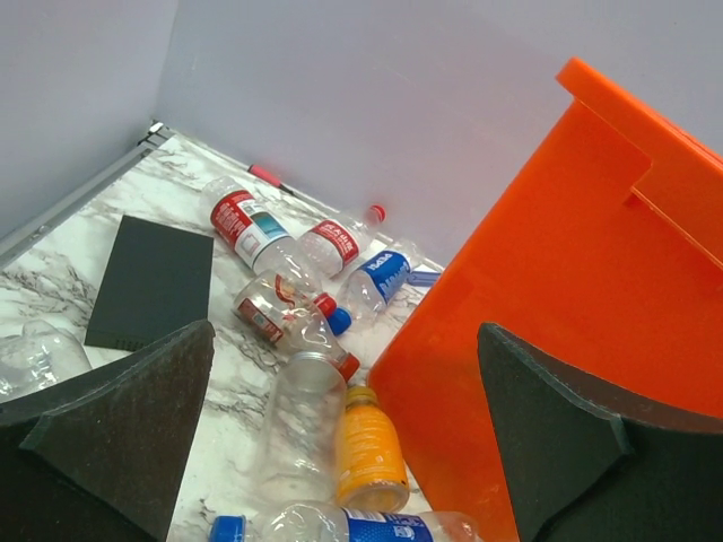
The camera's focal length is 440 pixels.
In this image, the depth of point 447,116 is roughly 0.657 m.
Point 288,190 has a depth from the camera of 0.731 m.
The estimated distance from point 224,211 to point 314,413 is 0.270 m.
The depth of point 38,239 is 0.441 m.
